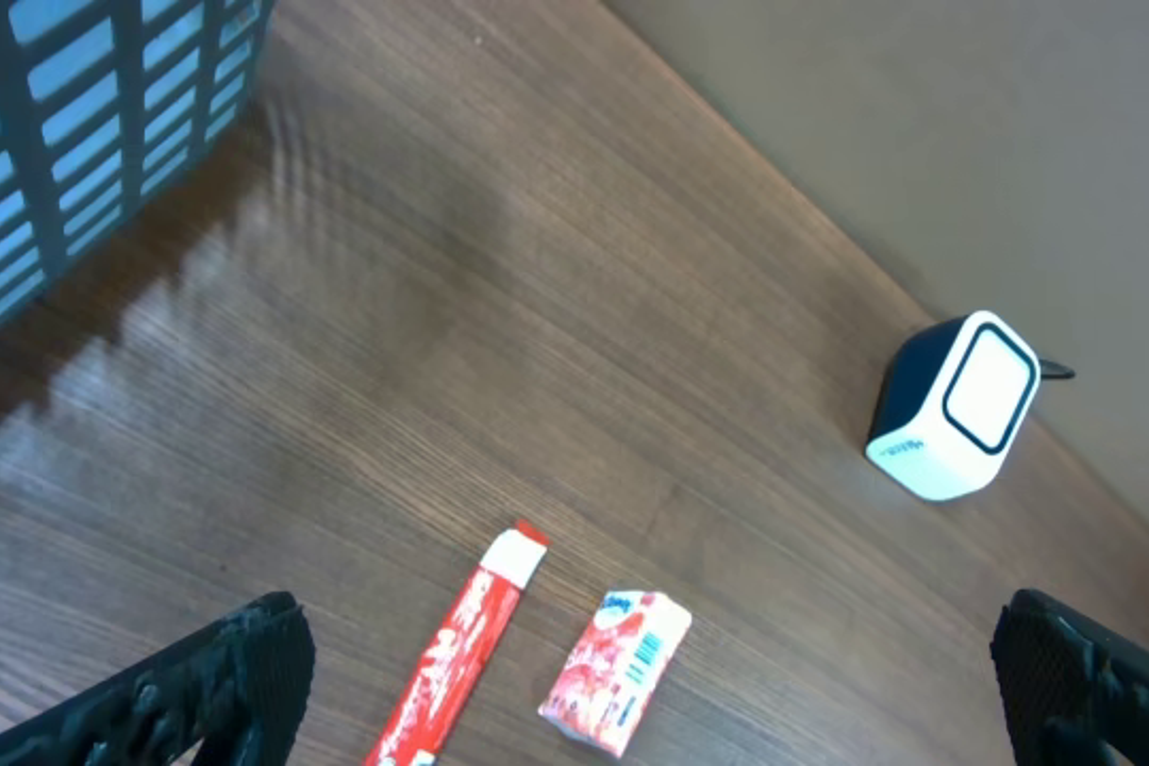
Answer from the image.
Planning a pinch grasp: is the white barcode scanner narrower than the 24 cm finger gap? True or false?
True
So how long's the white barcode scanner? I need it in centimetres. Tell me briefly.
Looks like 14.3 cm.
How far away from the viewer does the white barcode scanner sit? I need it in centimetres. Tell me briefly.
49.1 cm.
